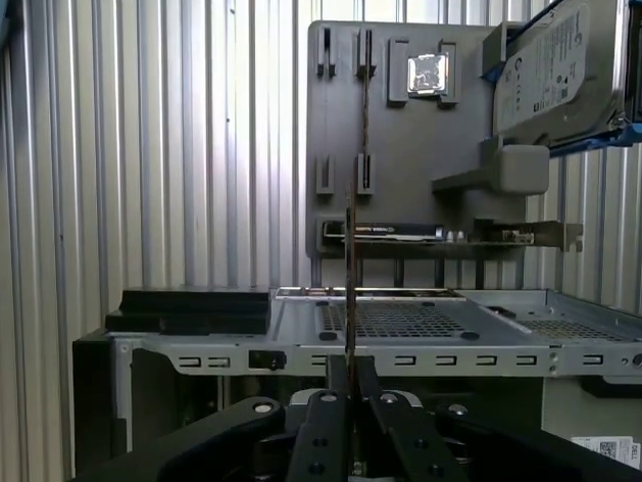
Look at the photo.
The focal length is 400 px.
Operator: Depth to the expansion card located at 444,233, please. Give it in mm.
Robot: 307
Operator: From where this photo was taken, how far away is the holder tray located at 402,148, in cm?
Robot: 36.9
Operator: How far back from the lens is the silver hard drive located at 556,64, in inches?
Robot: 11.0
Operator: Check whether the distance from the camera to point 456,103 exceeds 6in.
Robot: Yes.
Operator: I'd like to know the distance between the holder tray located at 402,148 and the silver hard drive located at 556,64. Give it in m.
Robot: 0.133
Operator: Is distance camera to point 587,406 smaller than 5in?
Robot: No.
